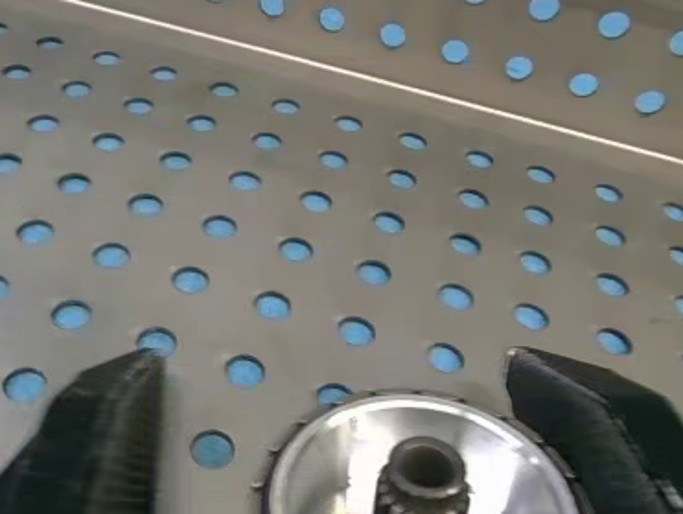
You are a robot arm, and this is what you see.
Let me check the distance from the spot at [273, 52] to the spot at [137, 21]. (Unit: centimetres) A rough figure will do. Approx. 4 centimetres.
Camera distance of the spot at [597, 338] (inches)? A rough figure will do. Approx. 5 inches.
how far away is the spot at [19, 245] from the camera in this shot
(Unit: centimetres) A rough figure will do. Approx. 13 centimetres.
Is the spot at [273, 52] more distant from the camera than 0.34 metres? No.
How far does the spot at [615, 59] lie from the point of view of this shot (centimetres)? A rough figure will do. Approx. 18 centimetres.
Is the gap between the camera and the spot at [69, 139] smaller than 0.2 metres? Yes.
